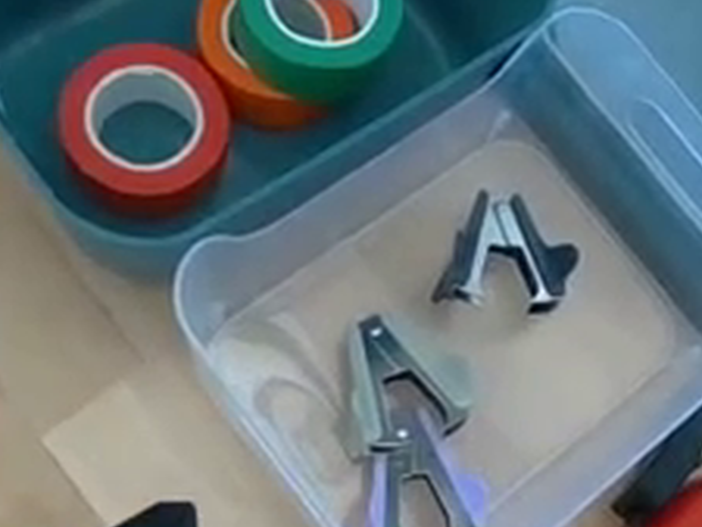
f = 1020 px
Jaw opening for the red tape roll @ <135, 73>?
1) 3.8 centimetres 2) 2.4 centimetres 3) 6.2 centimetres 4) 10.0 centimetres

3)

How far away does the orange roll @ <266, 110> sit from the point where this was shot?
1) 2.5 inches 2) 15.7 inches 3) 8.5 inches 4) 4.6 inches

2)

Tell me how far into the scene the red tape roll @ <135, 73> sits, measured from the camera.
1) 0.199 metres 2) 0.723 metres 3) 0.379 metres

3)

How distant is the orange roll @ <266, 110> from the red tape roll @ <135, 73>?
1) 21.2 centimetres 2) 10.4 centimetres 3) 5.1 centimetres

3)

